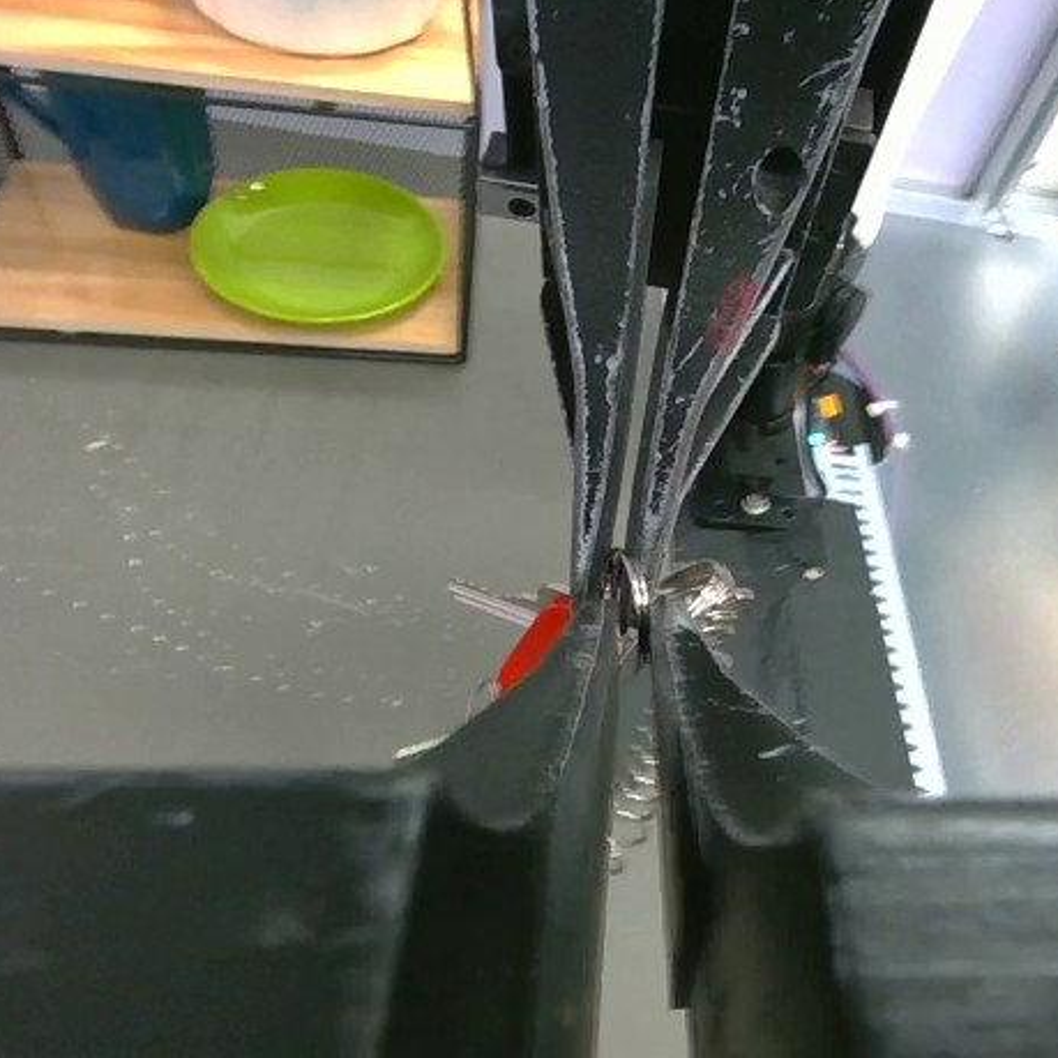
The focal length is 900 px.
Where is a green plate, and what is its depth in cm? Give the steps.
Location: (316, 245)
Edge pixels: (190, 247), (446, 247)
Span in pixels = 446 - 190 = 256 px
Physical span: about 15.1 cm
Distance from the camera = focal length * physical span / span in pixels = 900 * 15.1 / 256 = 53.1 cm
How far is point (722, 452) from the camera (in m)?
0.54
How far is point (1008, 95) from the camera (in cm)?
73.2
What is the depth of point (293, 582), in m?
0.44
